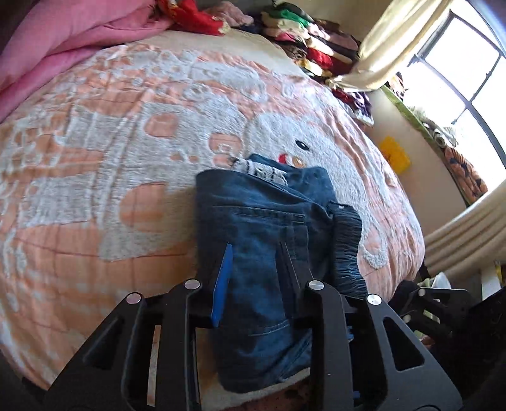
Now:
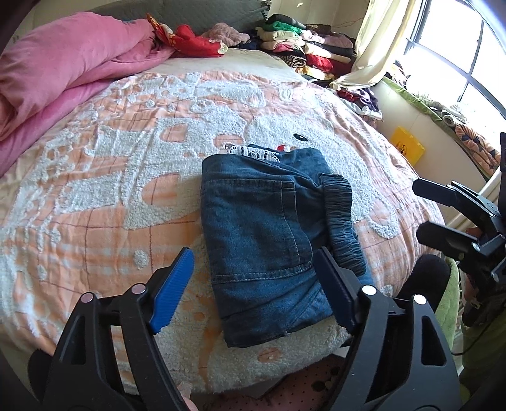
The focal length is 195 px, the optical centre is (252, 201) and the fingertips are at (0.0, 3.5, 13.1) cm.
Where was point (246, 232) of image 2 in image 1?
[253, 277]
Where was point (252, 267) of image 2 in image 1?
[260, 320]
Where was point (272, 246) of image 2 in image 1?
[281, 293]
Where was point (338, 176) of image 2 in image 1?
[349, 206]
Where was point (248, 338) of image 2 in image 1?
[245, 385]
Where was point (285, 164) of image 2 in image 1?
[293, 187]
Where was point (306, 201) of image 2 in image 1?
[316, 236]
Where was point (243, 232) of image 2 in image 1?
[249, 277]
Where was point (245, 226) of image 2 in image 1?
[252, 269]
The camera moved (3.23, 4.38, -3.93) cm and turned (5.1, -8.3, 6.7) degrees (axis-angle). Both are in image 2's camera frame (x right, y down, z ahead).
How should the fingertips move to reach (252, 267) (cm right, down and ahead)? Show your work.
Match in image 1: (260, 320)
Lens distortion: too large to triangulate
Depth by eye: about 15.4 cm
Right of the camera: about 0.0 cm
Down from the camera: about 5.4 cm
From the fingertips = (right, down, depth) - fingertips = (0.0, 5.4, 15.4) - (0.0, 3.5, 13.1) = (0.0, 1.9, 2.3) cm
If I closed now, would that point be between the fingertips? no
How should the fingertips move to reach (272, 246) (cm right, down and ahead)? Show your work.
Match in image 1: (281, 293)
Lens distortion: too large to triangulate
Depth by eye: about 16.5 cm
Right of the camera = (x - centre x) * depth / focal length = (272 - 252) * 16.5 / 195 = 1.7 cm
Down from the camera = (y - centre y) * depth / focal length = (246 - 201) * 16.5 / 195 = 3.8 cm
From the fingertips = (right, down, depth) - fingertips = (1.7, 3.8, 16.5) - (0.0, 3.5, 13.1) = (1.7, 0.3, 3.4) cm
If I closed now, would that point be between the fingertips? no
